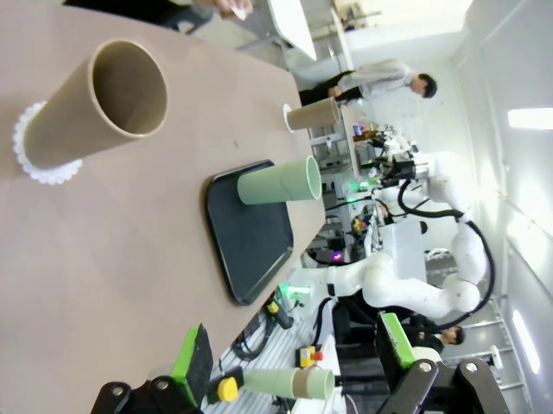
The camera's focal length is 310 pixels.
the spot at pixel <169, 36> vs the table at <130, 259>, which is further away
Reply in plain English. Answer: It would be the spot at pixel <169, 36>.
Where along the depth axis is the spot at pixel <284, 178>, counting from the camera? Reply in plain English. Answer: I'd say 59.6 centimeters.
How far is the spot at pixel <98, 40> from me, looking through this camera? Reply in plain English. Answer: I'd say 34.8 centimeters.
